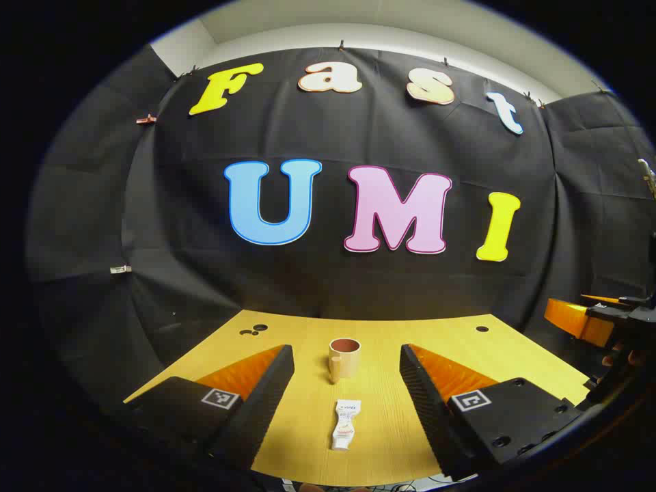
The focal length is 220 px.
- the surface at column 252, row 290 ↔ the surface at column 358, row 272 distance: 43.6 cm
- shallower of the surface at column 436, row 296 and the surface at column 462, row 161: the surface at column 462, row 161
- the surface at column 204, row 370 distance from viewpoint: 43.4 cm
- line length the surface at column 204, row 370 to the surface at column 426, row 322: 85.0 cm
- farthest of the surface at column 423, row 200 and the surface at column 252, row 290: the surface at column 252, row 290
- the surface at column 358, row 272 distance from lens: 79.6 cm
